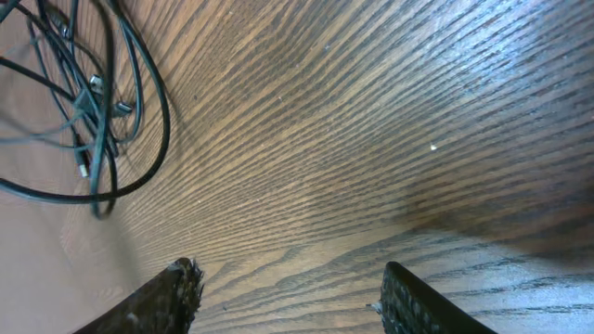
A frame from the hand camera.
Operator: How far from the camera would you say the surface at (269, 53) is in centimetres? Digits only.
Robot: 13
Operator: How far from the camera would you say the surface at (151, 87) is in centimetres? Digits only.
Robot: 20
Operator: How far from the camera would you say the surface at (467, 119) is in centimetres? Digits only.
Robot: 9
Operator: How far from the camera would you say the surface at (364, 288) is in centimetres? Digits only.
Robot: 14
Operator: How far from the camera would you say the surface at (429, 276) is in centimetres? Digits only.
Robot: 11
